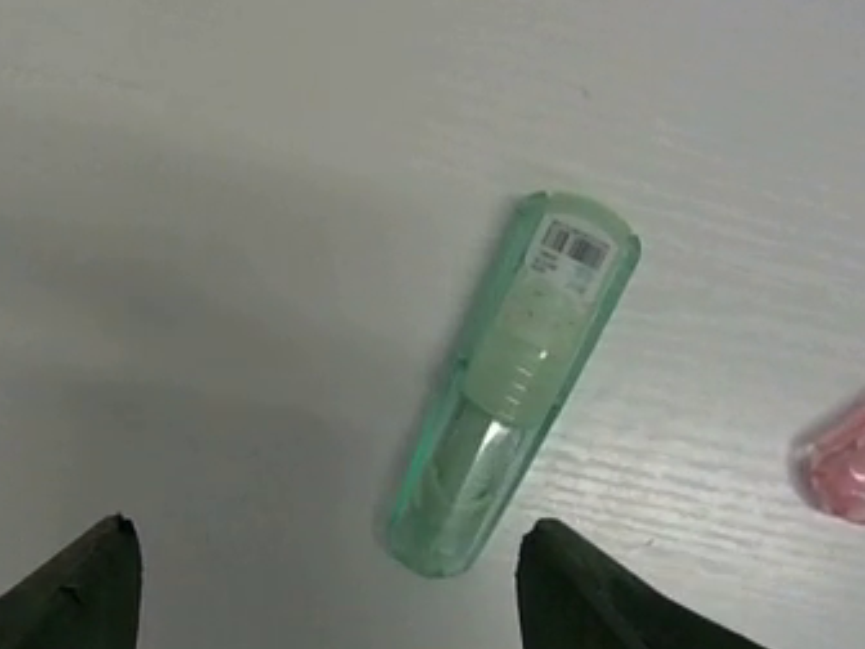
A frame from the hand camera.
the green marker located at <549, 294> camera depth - 210 millimetres
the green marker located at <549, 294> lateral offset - right: 45 millimetres
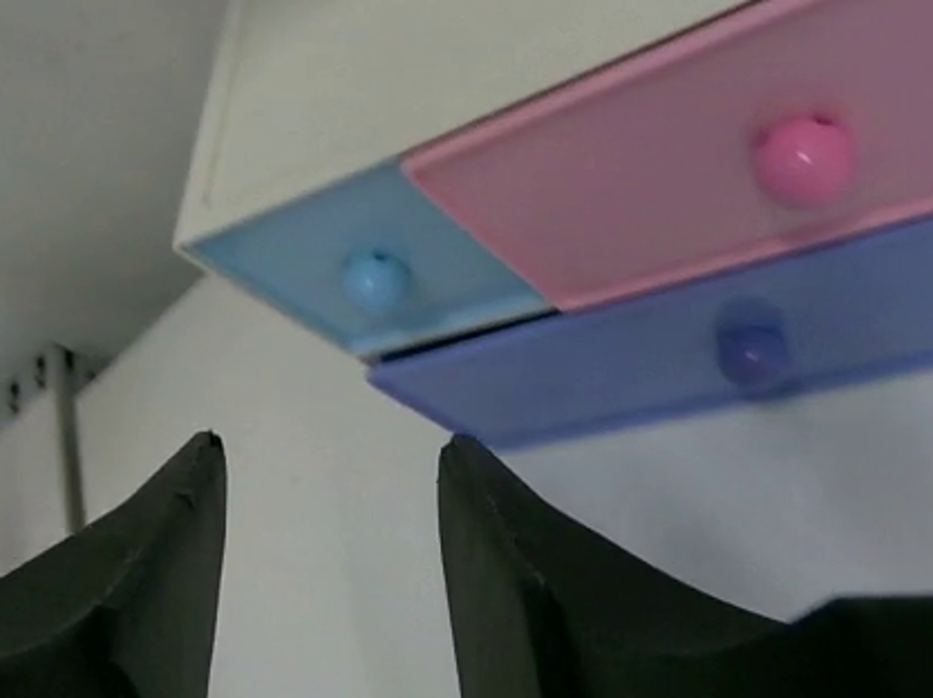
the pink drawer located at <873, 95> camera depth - 178 millimetres
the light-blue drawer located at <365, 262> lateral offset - right: 8 millimetres
